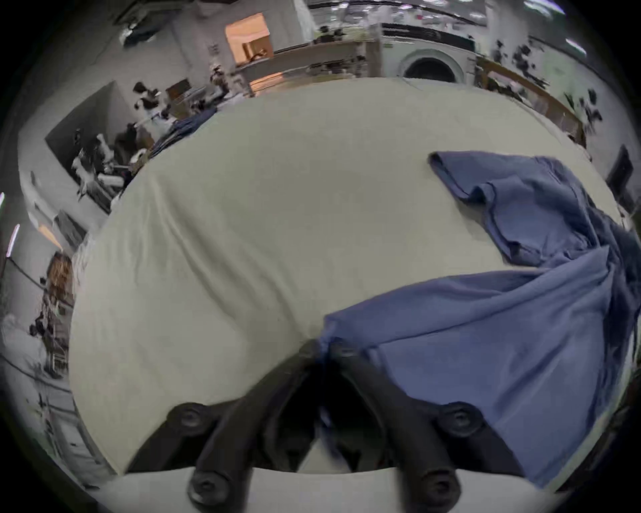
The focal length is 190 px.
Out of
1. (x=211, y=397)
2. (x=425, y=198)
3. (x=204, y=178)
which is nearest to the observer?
(x=211, y=397)

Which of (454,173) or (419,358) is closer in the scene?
(419,358)

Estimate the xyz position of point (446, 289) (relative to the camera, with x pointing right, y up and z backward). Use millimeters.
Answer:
(98, -25, -127)

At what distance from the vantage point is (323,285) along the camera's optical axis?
0.137m

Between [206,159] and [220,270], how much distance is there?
271 millimetres

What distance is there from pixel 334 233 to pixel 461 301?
125mm

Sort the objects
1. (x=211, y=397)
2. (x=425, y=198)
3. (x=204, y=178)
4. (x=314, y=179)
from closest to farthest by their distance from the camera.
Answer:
(x=211, y=397) → (x=425, y=198) → (x=314, y=179) → (x=204, y=178)

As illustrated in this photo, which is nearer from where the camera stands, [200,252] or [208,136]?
[200,252]

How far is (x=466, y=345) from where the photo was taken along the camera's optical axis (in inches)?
4.71

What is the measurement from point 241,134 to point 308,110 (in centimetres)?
14.7

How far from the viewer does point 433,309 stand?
133 mm

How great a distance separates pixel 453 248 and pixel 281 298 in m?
0.142

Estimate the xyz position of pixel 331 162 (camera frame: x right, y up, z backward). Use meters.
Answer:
(0.012, 0.112, -0.206)

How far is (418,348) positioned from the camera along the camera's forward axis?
0.422 ft

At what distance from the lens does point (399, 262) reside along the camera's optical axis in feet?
0.443

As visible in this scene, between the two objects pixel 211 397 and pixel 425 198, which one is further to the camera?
pixel 425 198

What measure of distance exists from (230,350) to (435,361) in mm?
162

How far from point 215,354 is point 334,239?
0.442ft

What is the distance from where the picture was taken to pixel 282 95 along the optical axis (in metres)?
0.473

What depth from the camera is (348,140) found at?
227 mm

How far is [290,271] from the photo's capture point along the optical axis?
0.146 meters

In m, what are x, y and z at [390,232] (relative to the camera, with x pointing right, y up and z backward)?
(0.057, 0.020, -0.148)

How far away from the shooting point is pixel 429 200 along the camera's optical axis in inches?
6.17
